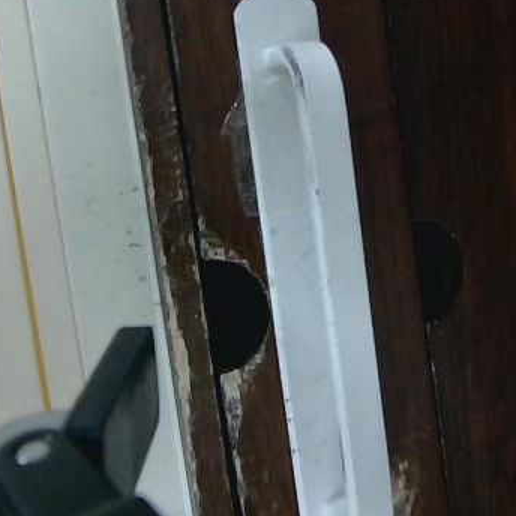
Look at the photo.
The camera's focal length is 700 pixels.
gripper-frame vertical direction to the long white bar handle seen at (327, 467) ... down
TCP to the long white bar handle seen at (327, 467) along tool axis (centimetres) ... 6.5
